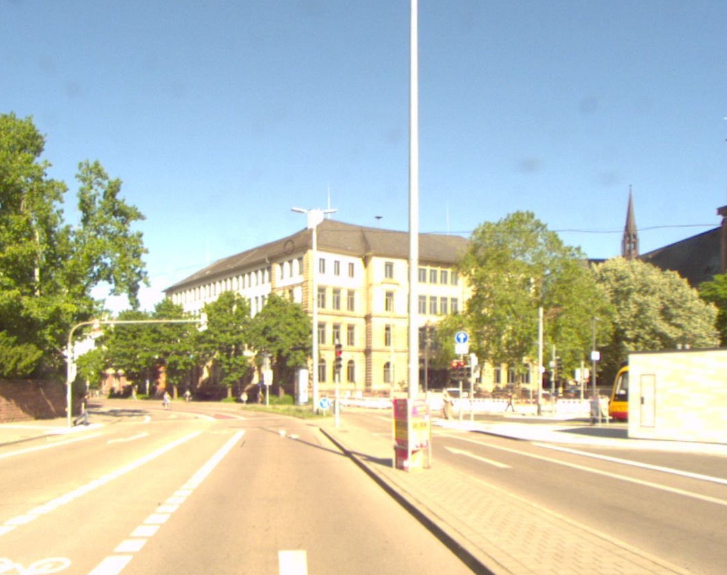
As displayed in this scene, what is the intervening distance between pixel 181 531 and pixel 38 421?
29817 mm

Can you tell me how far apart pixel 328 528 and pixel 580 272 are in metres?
62.2

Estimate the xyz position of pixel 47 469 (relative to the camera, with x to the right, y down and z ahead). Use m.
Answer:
(-7.36, 4.15, 13.02)

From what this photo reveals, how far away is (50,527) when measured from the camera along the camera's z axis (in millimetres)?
7140

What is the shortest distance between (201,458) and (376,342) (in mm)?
66007

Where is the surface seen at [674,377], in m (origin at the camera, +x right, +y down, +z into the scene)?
(9.40, 2.90, 20.33)

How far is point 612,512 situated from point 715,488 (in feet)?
13.2

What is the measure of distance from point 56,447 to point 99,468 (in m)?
6.82

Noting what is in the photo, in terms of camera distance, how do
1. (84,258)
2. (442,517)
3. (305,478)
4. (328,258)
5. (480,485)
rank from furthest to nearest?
(328,258) → (84,258) → (305,478) → (480,485) → (442,517)

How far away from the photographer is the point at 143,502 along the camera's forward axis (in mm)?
8994

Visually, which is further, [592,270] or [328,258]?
[328,258]

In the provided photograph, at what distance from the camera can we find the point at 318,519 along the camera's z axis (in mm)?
7733

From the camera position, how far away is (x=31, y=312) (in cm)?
2886

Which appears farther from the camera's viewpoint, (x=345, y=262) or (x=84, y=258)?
(x=345, y=262)

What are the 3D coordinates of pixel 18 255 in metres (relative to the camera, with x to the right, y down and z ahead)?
(-17.72, -1.75, 30.21)

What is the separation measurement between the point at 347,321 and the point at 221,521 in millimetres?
72736

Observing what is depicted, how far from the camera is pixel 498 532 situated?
6.53m

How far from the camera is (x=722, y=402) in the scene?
1931 cm

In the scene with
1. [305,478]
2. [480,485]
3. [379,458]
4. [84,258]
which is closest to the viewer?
[480,485]

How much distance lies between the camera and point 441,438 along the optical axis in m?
22.0

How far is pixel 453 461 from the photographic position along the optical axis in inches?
562

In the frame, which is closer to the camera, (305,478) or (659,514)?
(659,514)

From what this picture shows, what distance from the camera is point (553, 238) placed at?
69.4 meters
